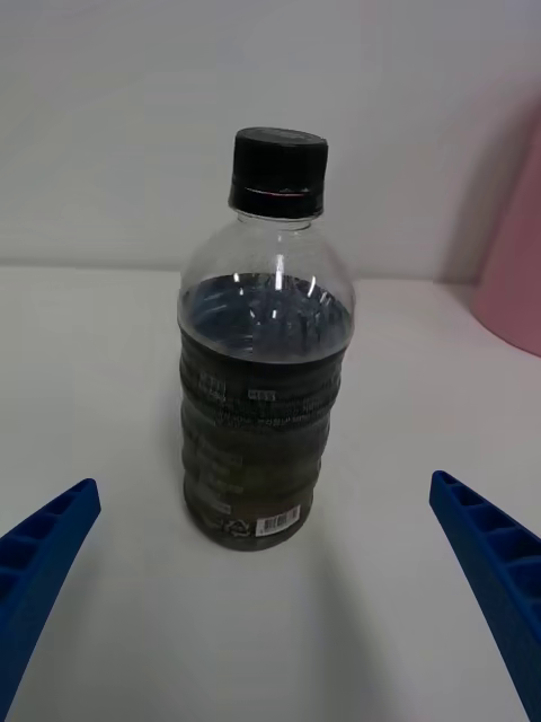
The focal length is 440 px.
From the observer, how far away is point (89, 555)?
0.682 ft

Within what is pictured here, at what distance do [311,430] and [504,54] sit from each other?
408 millimetres

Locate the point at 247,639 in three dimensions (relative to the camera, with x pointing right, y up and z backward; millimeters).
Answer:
(-9, -114, -182)

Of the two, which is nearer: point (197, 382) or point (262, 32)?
point (197, 382)

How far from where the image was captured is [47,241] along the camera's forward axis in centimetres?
45.2

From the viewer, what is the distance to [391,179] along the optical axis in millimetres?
440

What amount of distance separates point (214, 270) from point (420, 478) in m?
0.187

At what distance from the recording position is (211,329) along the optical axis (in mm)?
152

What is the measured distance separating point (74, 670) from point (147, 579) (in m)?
0.042

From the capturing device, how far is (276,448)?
17.5 centimetres

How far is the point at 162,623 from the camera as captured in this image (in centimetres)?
18.5

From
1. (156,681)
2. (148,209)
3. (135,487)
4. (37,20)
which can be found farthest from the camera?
(148,209)

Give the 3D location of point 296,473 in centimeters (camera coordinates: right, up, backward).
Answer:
(1.2, -4.7, -19.1)

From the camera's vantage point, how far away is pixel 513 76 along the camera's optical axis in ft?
1.295

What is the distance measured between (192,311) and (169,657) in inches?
5.38

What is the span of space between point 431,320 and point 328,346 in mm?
317

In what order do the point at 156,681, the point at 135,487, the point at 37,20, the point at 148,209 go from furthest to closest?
1. the point at 148,209
2. the point at 37,20
3. the point at 135,487
4. the point at 156,681

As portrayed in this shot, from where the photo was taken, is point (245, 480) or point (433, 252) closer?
point (245, 480)

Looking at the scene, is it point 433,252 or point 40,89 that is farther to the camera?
point 433,252

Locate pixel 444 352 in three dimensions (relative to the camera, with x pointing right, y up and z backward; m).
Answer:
(0.157, 0.010, -0.394)

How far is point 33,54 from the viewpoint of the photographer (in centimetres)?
36.2

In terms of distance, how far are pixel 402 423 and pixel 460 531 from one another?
0.611 ft

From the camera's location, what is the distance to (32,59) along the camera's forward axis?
0.364 m
